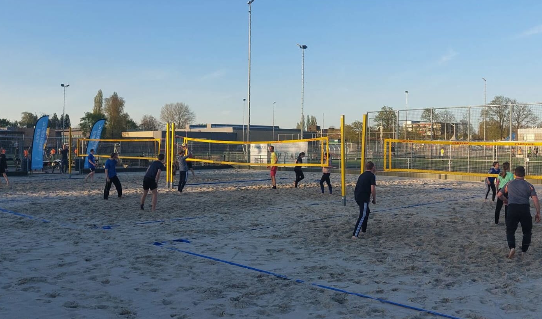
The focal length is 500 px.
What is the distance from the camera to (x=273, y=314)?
5.01 metres

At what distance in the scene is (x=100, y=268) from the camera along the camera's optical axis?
6830 millimetres

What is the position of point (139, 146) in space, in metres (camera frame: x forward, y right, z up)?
(41.71, -10.78, 1.07)

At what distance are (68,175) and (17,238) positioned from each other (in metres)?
17.6

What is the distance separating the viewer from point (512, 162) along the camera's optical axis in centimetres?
1968

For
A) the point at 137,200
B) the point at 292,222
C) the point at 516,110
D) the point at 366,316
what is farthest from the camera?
the point at 516,110

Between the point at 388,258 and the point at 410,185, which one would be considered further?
the point at 410,185

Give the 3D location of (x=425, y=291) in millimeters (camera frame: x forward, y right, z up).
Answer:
(5655, 1780, -1513)

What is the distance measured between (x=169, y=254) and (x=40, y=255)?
1.85m

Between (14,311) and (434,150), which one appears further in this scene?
(434,150)

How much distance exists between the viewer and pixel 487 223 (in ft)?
33.8

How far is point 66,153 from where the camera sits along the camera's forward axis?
27.2 meters

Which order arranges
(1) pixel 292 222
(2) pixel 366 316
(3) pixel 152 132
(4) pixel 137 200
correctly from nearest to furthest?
(2) pixel 366 316
(1) pixel 292 222
(4) pixel 137 200
(3) pixel 152 132

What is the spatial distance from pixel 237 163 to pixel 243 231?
6.21 metres

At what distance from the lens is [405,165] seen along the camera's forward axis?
2290 centimetres

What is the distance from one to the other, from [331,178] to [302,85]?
59.9 ft

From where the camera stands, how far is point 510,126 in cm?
1971

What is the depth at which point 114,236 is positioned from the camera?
30.2 feet

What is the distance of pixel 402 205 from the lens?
13.4 meters

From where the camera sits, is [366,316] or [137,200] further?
[137,200]

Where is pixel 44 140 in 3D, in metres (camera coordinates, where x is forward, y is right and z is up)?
(25.15, -11.02, 0.95)

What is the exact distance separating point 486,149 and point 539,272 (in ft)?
48.2

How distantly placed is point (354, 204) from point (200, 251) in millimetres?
6567
